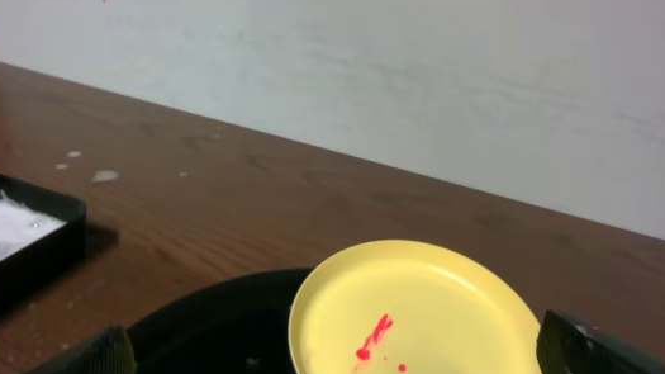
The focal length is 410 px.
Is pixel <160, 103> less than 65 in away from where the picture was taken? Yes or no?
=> yes
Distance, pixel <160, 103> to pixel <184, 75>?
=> 3.2 in
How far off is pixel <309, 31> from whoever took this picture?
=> 23.0 in
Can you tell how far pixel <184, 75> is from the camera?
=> 27.0 in
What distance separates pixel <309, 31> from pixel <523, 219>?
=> 15.2 in
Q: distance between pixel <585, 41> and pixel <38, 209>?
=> 24.1 in
